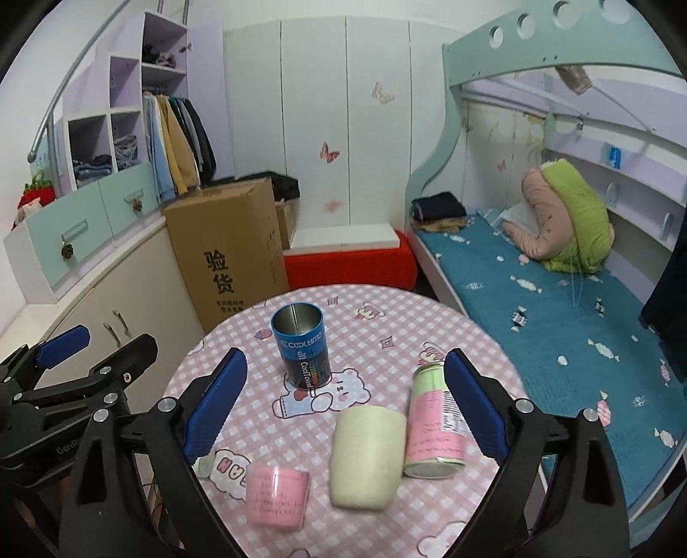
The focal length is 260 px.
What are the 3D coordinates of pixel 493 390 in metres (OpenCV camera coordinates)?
(0.051, 0.038, 0.074)

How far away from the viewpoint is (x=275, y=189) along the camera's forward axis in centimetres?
140.2

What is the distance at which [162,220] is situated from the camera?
100.9cm

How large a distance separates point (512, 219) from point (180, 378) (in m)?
1.744

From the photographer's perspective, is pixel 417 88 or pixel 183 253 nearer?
pixel 183 253

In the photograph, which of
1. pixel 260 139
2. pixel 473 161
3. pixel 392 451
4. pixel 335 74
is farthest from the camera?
pixel 473 161

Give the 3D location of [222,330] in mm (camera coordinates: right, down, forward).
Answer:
(-236, 100, 476)

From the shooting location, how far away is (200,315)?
124.5cm

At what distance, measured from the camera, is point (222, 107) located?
1246mm

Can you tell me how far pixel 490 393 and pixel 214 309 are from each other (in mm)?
1349

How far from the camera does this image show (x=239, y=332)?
471 mm

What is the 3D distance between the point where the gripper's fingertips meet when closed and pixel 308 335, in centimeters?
18.2

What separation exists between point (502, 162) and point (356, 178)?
3.568 feet

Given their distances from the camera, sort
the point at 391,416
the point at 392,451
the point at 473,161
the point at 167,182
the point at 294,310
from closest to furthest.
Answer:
the point at 392,451 → the point at 391,416 → the point at 294,310 → the point at 167,182 → the point at 473,161

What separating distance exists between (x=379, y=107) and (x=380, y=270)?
1015mm

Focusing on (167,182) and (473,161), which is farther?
(473,161)

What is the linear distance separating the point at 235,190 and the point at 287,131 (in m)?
0.672

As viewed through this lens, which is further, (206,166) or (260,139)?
(260,139)

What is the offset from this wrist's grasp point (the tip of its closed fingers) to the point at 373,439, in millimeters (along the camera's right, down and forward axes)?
(28, 119, 94)

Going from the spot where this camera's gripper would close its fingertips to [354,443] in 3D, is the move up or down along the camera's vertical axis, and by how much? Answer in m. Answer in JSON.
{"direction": "down", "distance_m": 0.124}

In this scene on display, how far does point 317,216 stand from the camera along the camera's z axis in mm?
1742

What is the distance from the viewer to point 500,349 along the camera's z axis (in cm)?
38.4

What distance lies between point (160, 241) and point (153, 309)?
298 millimetres

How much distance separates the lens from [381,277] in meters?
1.568

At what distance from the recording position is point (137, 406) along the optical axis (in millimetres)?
674

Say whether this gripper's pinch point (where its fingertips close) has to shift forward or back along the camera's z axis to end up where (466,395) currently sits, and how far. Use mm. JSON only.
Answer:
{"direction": "back", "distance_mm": 45}

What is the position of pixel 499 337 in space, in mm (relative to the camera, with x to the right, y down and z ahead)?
(532, 196, 776)
